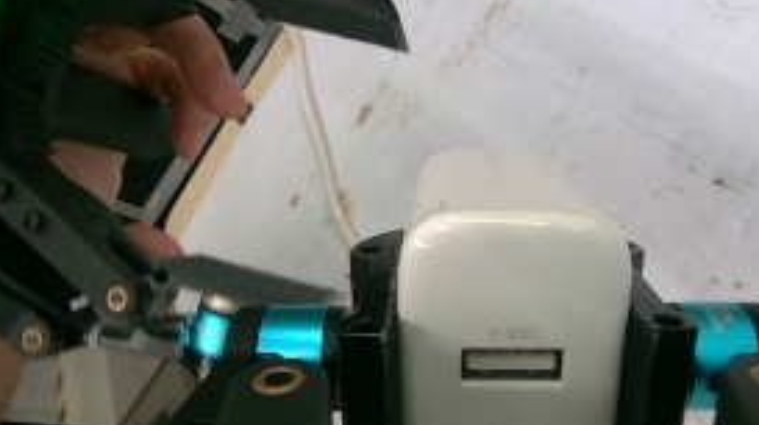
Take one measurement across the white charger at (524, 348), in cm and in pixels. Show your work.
True size ≈ 3.0 cm
Edge pixels: (401, 348), (621, 348)
Apparent size = 621 - 401 = 220 px
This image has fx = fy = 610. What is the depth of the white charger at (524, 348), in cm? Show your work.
Distance = focal length · true size / apparent size = 610 · 3.0 / 220 = 8.3 cm
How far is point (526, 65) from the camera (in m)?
0.319
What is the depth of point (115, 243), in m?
0.144
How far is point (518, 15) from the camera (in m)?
0.335
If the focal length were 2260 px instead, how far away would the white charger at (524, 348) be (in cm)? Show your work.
Distance = focal length · true size / apparent size = 2260 · 3.0 / 220 = 30.8 cm
